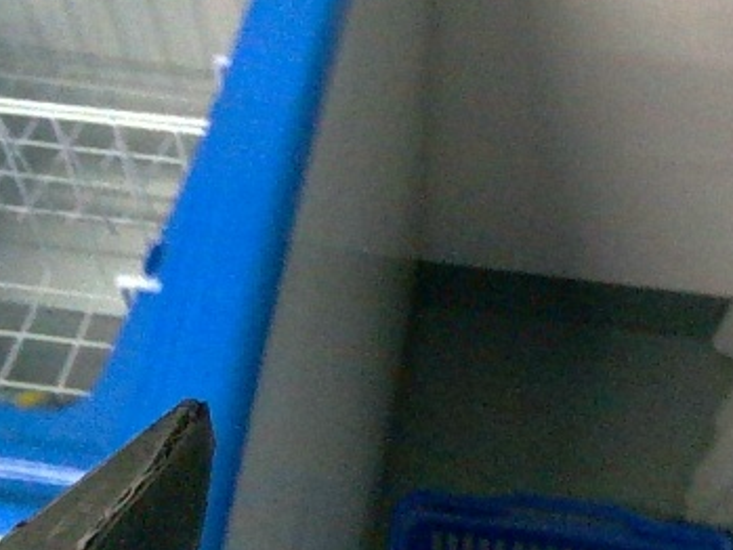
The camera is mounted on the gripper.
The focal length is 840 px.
<question>Quick one: depth of the spot at pixel 150,366, in centimeters? Digits only.</question>
<answer>28.3</answer>
<question>Please compute the straight-line distance between the spot at pixel 204,473 and the spot at pixel 99,397. Answer in centimeters. Digits only.</question>
<answer>19.5</answer>
<question>How far does the spot at pixel 311,135 sit from the spot at pixel 150,366, in centimeters? Digits only.</question>
<answer>11.2</answer>
<question>What depth would a depth sensor at the camera report for the spot at pixel 99,397, in centimeters? Digits only.</question>
<answer>28.4</answer>
<question>Which sits closer to the camera, the spot at pixel 204,473 or the spot at pixel 341,57, in this frame?</question>
<answer>spot at pixel 204,473</answer>
<question>Find the distance between the spot at pixel 259,422 and the camera. Answer in centimeters. Digits only.</question>
<answer>30.4</answer>
